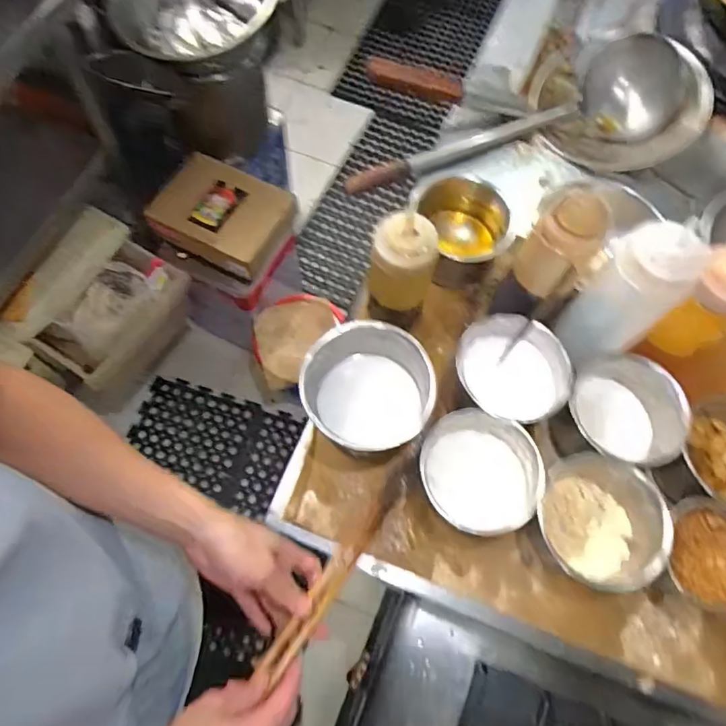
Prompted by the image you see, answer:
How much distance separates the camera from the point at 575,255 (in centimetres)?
52.0

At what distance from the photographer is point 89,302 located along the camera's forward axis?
1.060 meters

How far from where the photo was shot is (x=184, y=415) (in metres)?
1.435

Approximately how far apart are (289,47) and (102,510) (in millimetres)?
1825

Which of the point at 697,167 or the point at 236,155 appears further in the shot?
the point at 236,155

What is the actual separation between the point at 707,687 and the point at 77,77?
1279 mm

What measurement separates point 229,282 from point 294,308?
0.161 meters

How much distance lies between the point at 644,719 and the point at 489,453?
0.368 metres

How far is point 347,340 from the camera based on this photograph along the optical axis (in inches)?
23.13

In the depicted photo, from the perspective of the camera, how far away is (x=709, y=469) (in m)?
0.597

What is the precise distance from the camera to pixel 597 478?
0.588 m

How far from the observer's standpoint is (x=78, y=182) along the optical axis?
114.7 cm

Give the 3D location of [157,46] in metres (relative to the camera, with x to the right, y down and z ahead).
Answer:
(-0.399, -0.614, 1.047)

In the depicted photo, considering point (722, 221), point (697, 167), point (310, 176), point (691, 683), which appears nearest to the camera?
point (691, 683)

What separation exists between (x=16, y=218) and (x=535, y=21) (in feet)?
3.951

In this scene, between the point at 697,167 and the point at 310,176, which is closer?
the point at 697,167

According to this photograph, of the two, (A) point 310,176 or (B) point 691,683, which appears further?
(A) point 310,176

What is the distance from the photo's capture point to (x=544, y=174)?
809 mm

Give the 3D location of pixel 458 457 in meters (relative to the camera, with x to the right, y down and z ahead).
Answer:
(0.103, 0.102, 0.584)

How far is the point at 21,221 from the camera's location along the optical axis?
1.111m

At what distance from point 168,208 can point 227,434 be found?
23.12 inches

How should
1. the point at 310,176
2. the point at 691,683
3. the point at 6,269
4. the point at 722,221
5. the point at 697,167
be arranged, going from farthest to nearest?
the point at 310,176 > the point at 6,269 > the point at 697,167 > the point at 722,221 > the point at 691,683

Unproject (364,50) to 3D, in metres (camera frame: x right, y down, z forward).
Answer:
(0.003, -1.063, 1.834)
